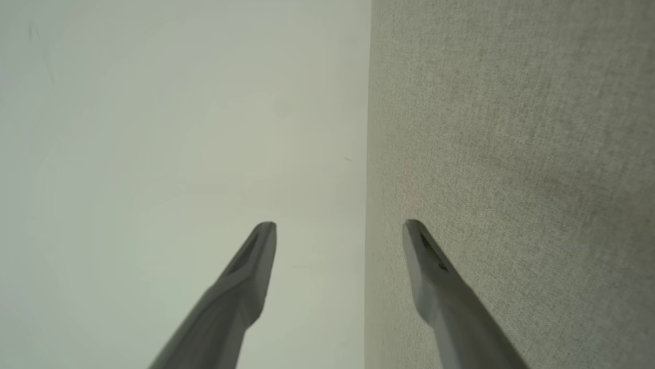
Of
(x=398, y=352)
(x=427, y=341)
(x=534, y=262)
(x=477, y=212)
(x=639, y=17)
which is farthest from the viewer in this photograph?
(x=398, y=352)

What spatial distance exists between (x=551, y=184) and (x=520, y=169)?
0.018m

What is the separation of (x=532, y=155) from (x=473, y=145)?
0.133 ft

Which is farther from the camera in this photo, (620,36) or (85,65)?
(85,65)

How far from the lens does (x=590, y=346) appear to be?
0.363ft

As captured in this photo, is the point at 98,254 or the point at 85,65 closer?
the point at 85,65

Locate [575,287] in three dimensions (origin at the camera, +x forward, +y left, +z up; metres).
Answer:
(0.115, -0.099, -0.041)

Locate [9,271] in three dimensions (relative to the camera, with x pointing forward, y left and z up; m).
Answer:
(0.711, 0.714, -0.194)

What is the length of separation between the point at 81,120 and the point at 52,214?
0.224m

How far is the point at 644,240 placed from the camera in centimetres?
9.0

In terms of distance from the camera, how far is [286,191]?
2.238 ft

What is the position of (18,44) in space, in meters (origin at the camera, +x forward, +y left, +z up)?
(0.538, 0.518, 0.234)

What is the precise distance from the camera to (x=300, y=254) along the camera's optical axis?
75.3 cm

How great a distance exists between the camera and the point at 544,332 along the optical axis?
0.434 ft

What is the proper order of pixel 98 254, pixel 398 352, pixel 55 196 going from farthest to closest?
pixel 98 254, pixel 55 196, pixel 398 352

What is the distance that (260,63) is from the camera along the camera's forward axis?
57.7cm

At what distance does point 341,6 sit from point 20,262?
86.7cm

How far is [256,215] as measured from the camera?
0.700 metres

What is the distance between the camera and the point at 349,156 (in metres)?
0.657

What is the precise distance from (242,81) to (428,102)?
1.468ft

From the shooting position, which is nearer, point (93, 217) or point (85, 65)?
point (85, 65)

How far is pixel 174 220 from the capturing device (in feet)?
2.280

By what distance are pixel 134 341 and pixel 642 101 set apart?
105.3cm
